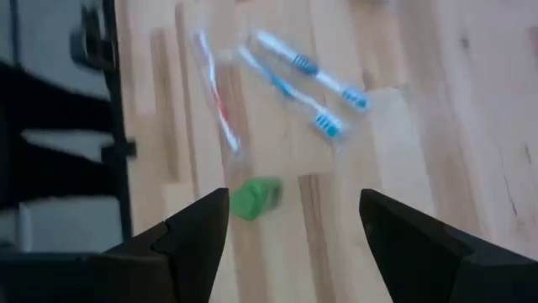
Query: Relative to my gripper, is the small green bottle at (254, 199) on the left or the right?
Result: Pretty sure it's left.
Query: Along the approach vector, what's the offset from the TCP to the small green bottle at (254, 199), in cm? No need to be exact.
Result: 11 cm along the approach axis.
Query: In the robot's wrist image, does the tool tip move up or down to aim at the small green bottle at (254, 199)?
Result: Down.
